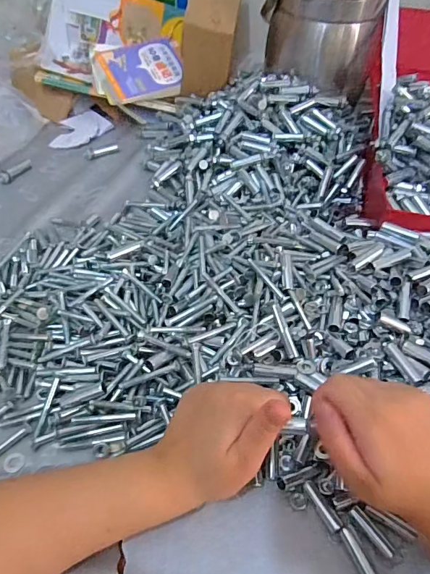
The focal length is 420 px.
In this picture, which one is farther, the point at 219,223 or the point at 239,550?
the point at 219,223

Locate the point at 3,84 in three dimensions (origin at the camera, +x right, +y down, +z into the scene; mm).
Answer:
(-319, -305, 654)

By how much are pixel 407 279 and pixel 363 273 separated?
0.131 feet

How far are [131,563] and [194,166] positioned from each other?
1.511 ft

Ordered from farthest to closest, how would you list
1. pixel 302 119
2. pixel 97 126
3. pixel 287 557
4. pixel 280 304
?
pixel 97 126, pixel 302 119, pixel 280 304, pixel 287 557

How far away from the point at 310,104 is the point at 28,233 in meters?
0.414

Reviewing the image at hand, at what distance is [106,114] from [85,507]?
63.0cm

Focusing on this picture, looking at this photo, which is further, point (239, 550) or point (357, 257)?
point (357, 257)

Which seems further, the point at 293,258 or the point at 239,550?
the point at 293,258

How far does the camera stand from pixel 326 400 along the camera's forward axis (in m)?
0.277

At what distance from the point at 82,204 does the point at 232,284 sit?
259 mm

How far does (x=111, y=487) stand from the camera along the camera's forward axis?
10.41 inches

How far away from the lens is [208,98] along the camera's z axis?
0.651 metres

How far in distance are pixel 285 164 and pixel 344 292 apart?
0.239 m

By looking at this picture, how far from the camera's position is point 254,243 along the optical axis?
0.450 metres

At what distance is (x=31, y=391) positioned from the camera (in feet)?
1.215

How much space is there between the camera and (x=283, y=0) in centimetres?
59.9

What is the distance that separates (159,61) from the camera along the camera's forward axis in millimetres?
681

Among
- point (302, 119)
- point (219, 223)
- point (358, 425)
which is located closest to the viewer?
point (358, 425)

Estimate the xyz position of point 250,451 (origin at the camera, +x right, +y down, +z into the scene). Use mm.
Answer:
(23, 104, 259)

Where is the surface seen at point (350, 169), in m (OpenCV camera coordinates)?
(0.180, -0.156, 0.564)

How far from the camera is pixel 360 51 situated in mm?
615

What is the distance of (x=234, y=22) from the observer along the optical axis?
24.24 inches
